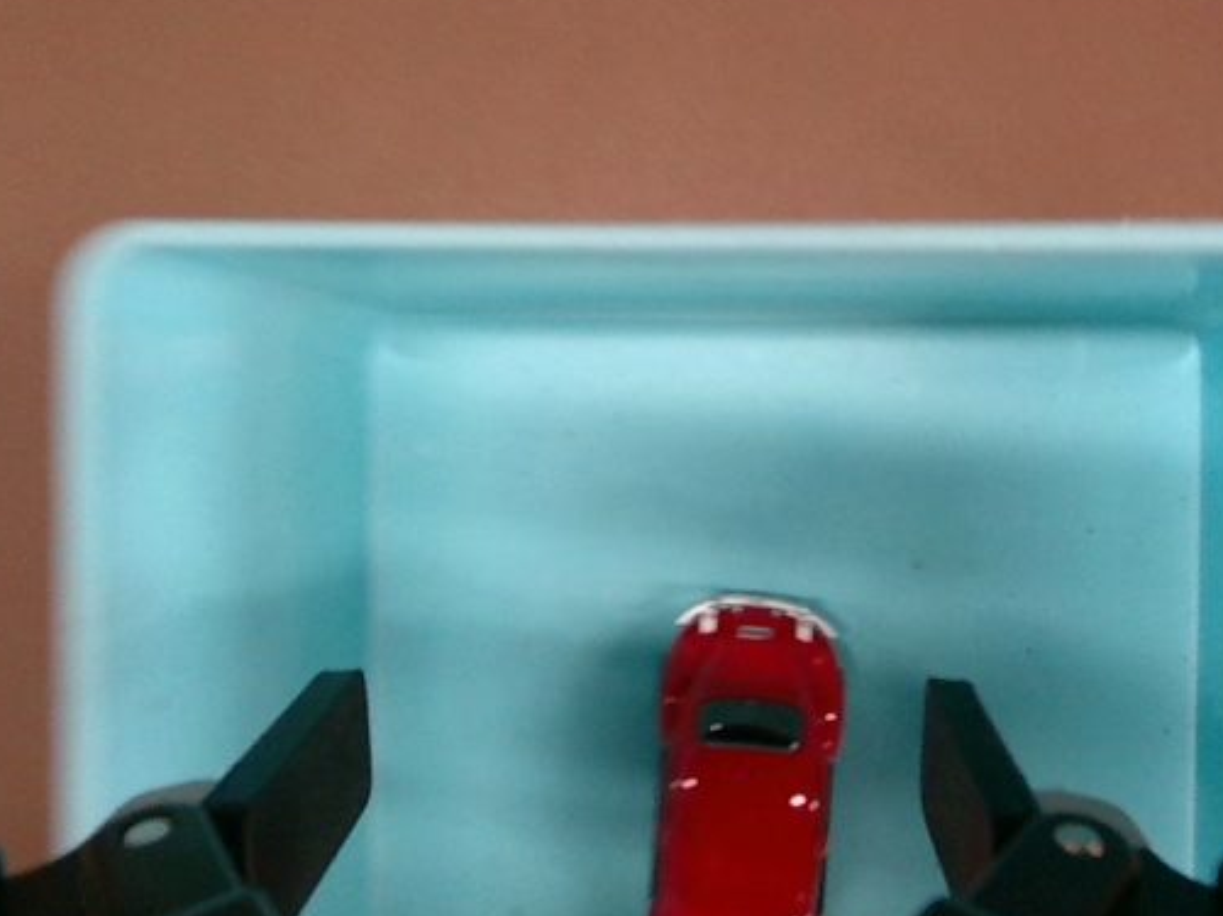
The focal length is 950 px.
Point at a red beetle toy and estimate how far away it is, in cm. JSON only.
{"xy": [753, 770], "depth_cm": 21.4}
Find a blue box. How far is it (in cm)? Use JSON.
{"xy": [223, 504], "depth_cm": 19.0}
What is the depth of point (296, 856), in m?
0.123
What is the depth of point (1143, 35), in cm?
24.5
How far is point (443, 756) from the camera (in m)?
0.253
